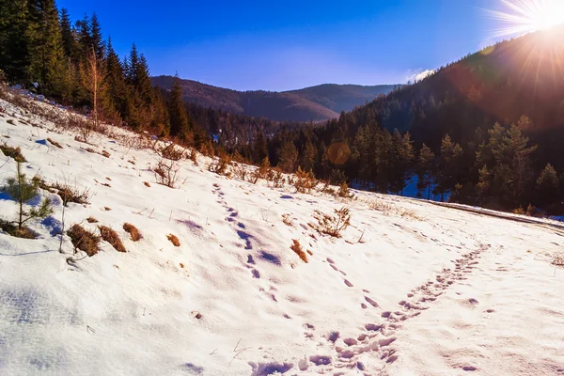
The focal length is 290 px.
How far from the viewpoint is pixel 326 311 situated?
4270 mm

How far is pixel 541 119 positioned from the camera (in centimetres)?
7200

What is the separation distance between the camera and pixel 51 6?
33594 mm

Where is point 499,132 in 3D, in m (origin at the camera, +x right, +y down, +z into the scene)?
(39.52, -10.16, 52.09)

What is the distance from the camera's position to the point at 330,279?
17.2ft

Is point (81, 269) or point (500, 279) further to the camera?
point (500, 279)

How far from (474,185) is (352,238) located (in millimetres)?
57141

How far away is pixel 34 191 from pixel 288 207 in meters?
5.48

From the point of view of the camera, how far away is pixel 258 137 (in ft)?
251

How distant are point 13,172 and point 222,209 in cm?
341

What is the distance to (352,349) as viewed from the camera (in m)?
3.47

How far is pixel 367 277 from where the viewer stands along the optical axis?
5719 mm

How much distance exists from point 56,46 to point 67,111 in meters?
23.3

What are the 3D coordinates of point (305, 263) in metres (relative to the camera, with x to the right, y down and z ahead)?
(0.43, 1.42, 5.40)

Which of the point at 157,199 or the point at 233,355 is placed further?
the point at 157,199

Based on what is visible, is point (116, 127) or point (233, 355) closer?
point (233, 355)

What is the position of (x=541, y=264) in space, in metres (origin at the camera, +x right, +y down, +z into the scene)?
(6.60, 1.95, 7.29)

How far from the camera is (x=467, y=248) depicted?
30.3 feet

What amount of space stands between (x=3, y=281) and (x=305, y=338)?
309cm

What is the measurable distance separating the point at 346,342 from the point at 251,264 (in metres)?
1.86

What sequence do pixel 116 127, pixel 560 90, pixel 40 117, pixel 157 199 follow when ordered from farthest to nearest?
1. pixel 560 90
2. pixel 116 127
3. pixel 40 117
4. pixel 157 199

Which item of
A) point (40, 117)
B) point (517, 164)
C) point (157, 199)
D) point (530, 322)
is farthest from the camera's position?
point (517, 164)

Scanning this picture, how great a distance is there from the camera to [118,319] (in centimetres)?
283
